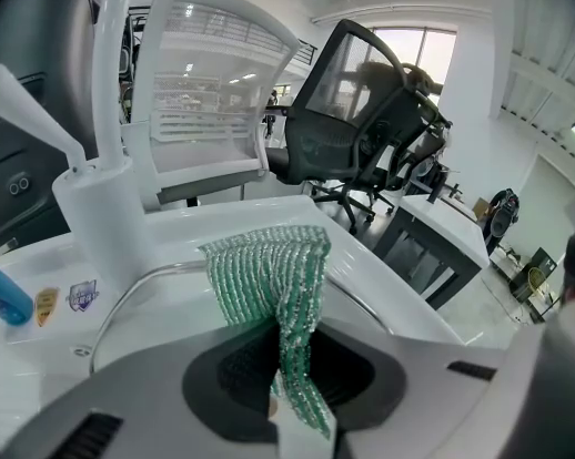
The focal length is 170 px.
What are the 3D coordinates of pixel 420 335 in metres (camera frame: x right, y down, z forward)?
(0.142, 0.112, 0.132)

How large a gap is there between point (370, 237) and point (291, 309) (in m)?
1.33

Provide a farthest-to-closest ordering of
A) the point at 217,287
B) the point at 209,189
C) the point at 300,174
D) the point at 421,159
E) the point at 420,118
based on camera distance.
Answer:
the point at 421,159
the point at 420,118
the point at 300,174
the point at 209,189
the point at 217,287

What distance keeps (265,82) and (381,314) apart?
2.297 ft

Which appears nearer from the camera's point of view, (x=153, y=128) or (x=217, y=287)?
(x=217, y=287)

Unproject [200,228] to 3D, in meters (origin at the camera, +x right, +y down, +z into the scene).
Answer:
(-0.103, -0.001, 0.186)

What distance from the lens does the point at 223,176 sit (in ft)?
1.70

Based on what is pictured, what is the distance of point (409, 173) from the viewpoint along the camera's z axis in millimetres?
1433

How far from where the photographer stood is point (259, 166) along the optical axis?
64.5 centimetres

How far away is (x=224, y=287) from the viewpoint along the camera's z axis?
10.2cm

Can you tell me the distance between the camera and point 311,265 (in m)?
0.09

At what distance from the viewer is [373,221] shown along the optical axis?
57.62 inches

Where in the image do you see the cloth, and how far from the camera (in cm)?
(271, 275), 8.9 cm

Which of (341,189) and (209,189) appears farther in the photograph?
(341,189)

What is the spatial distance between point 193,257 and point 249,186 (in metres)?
1.30

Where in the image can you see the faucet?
(98, 217)

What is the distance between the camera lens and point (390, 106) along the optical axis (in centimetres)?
67.8

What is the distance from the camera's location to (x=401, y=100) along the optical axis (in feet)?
2.15

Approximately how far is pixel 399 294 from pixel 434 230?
534mm
